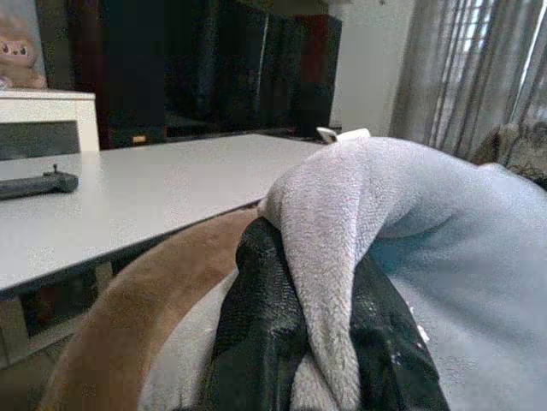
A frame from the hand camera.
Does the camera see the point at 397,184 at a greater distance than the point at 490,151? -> no
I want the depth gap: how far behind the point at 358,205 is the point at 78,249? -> 440 millimetres
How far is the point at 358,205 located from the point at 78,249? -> 542 millimetres
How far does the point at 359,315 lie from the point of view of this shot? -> 61 millimetres
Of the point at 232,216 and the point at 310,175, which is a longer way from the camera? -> the point at 232,216
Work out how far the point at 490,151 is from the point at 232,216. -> 871 millimetres
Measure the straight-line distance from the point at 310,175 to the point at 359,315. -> 28 millimetres
